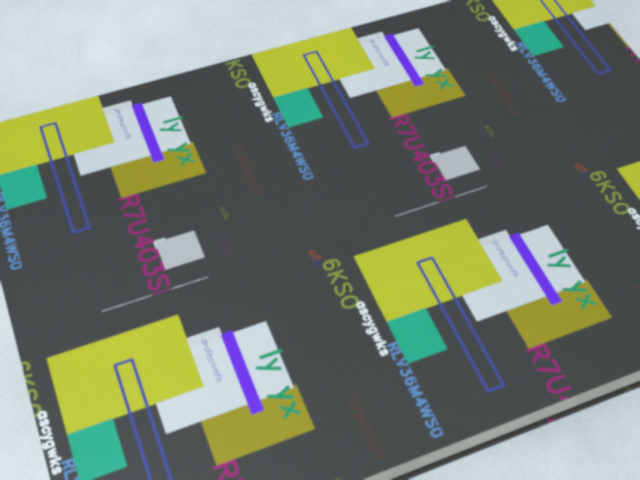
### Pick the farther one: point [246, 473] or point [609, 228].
Point [609, 228].

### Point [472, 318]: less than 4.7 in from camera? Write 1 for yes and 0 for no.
0

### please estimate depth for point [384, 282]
9.9 in.

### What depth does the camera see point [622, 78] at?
11.6 in.

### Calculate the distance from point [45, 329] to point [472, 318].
4.4 in.

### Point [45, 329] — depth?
9.4 in.

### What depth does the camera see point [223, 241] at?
10.1 in.

